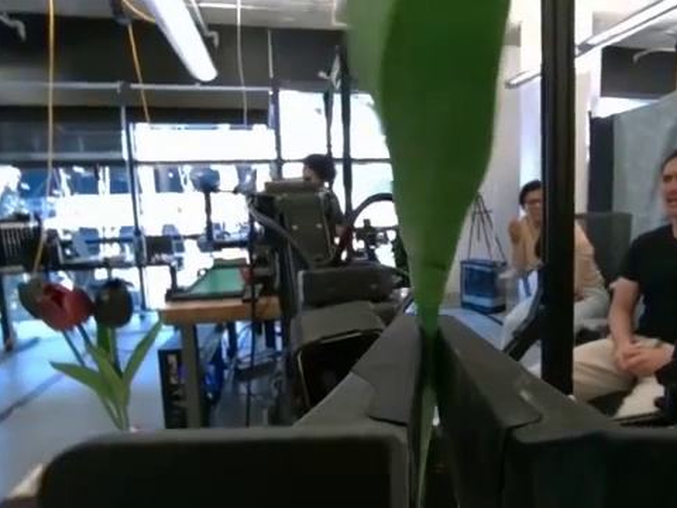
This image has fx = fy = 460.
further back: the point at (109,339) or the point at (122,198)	the point at (122,198)
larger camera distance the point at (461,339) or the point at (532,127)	the point at (532,127)
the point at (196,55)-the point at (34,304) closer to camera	the point at (34,304)
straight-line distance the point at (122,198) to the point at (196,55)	1.39 m
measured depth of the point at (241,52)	4.35 m
